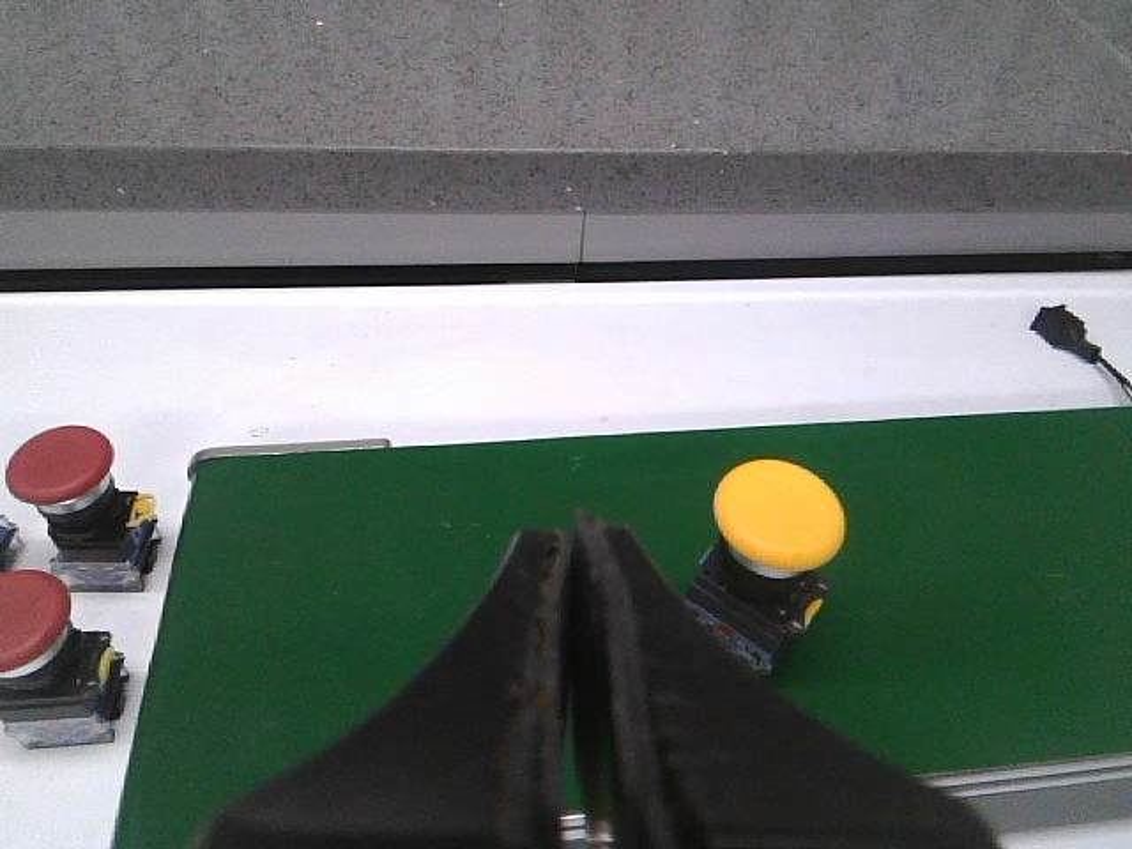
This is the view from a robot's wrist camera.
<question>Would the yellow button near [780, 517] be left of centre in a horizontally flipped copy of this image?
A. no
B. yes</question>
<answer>B</answer>
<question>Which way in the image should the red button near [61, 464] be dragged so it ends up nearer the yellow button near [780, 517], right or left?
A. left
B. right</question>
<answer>B</answer>
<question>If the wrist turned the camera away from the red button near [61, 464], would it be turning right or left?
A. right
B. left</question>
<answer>A</answer>
